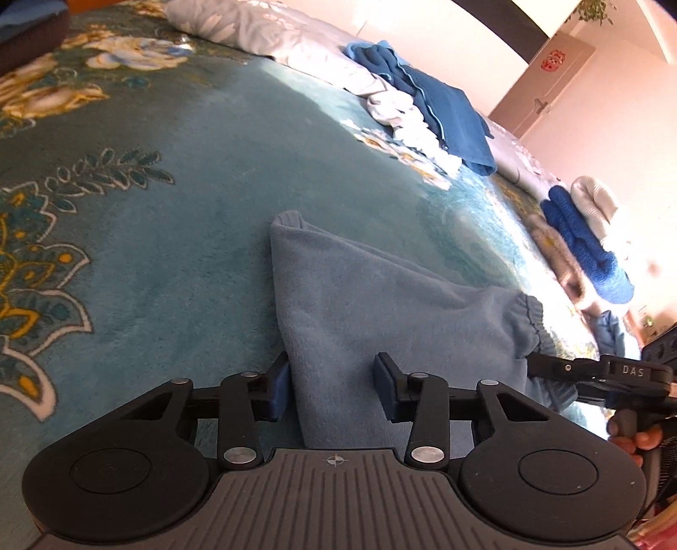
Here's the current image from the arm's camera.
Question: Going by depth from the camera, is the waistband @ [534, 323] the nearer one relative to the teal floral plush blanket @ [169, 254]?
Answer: no

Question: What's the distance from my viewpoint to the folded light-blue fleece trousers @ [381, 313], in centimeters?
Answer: 17.0

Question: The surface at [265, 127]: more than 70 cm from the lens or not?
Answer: no

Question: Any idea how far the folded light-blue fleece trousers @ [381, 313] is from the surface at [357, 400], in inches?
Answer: 2.0

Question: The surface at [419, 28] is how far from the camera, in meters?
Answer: 1.309

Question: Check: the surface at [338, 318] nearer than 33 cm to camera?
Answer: yes

